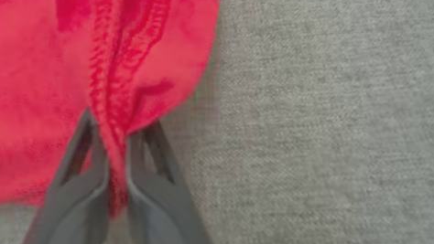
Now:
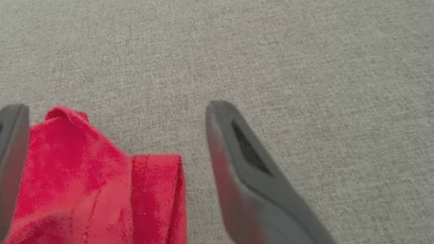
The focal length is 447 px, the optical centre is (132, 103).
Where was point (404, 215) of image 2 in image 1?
out of view
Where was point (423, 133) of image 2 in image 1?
out of view
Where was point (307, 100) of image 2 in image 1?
out of view
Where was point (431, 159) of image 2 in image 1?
out of view
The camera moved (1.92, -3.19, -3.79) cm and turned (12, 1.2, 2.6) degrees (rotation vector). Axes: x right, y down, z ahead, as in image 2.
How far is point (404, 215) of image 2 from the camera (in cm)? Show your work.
Same point in image 1: out of view, so can't triangulate
Estimated depth ~ 15.5 cm
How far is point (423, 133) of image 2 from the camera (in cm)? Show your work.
Same point in image 1: out of view, so can't triangulate
Estimated depth ~ 17.5 cm
